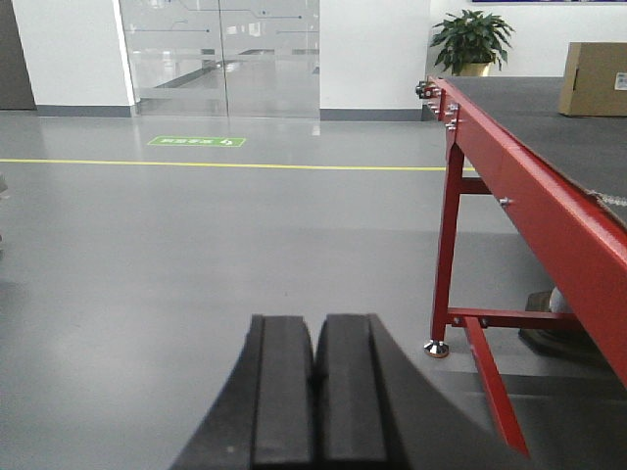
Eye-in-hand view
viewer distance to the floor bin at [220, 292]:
No floor bin in this image
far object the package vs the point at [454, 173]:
The point at [454, 173]
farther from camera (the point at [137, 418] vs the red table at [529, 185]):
The point at [137, 418]
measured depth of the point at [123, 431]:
1.25 metres
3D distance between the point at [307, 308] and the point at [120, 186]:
1.75 metres
